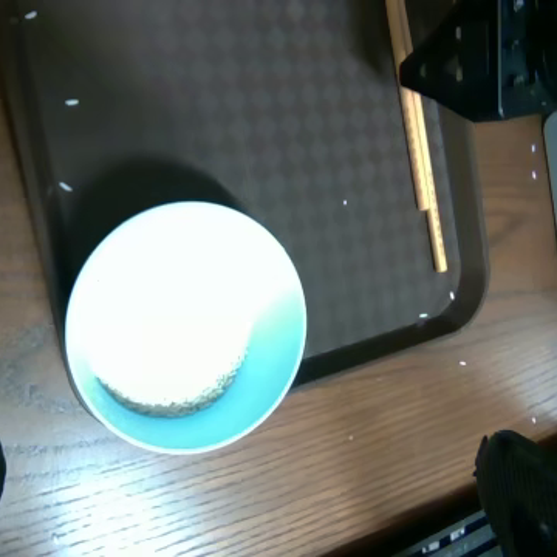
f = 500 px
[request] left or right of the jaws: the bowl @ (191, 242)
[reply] left
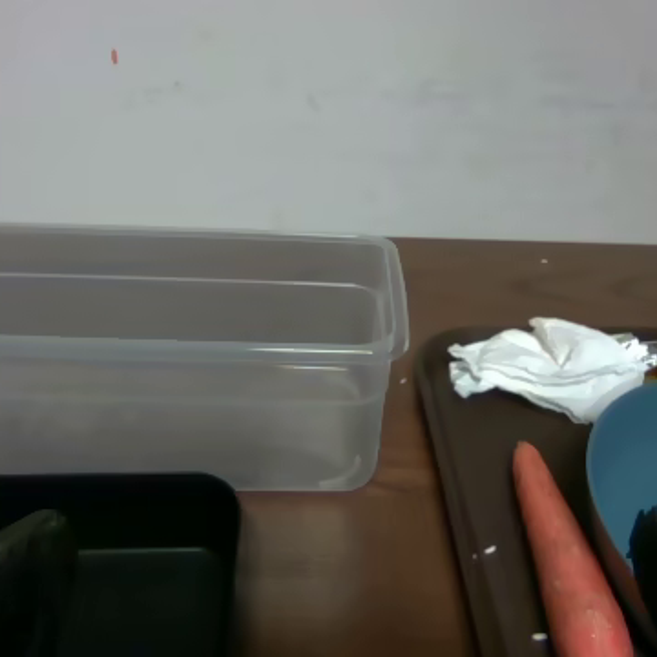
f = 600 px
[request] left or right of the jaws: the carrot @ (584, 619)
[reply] right
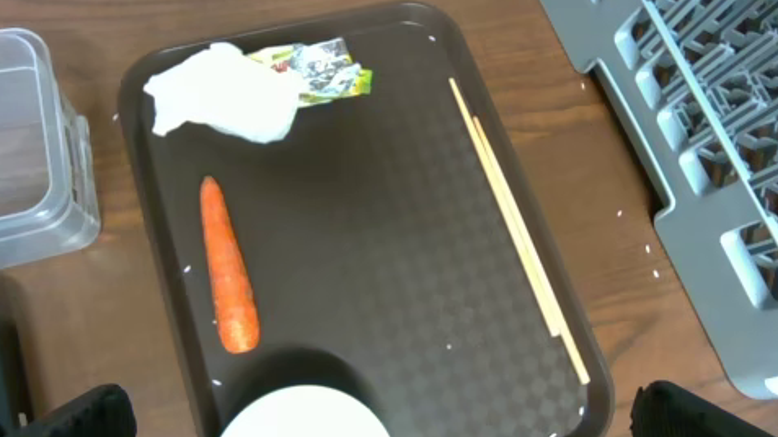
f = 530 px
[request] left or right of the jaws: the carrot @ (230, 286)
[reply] left
